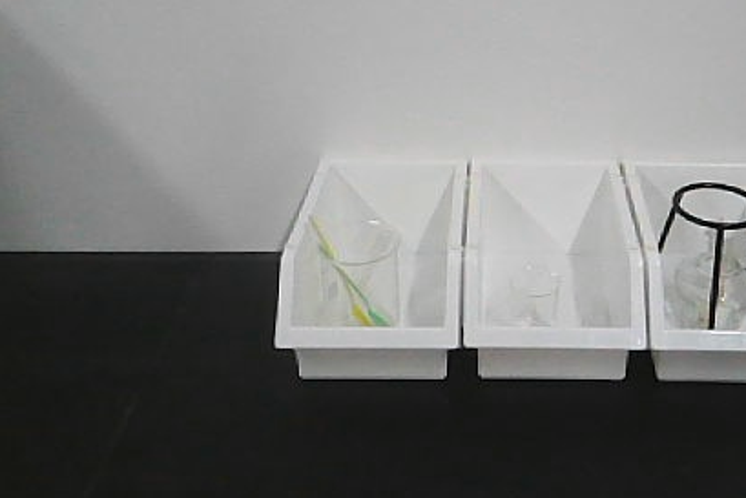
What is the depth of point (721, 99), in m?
0.907
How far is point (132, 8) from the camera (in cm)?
88.1
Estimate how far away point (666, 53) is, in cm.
88.8
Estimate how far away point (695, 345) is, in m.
0.757
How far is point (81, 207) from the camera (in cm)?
96.8
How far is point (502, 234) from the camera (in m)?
0.963
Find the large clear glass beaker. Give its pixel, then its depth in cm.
(356, 259), 95.7 cm
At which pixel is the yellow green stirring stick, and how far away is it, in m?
(362, 311), 0.872 m
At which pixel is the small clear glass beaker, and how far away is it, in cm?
(537, 267), 95.6 cm
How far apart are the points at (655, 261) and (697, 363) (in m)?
0.098
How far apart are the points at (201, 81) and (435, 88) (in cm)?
23.5
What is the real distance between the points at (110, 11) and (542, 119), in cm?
44.2
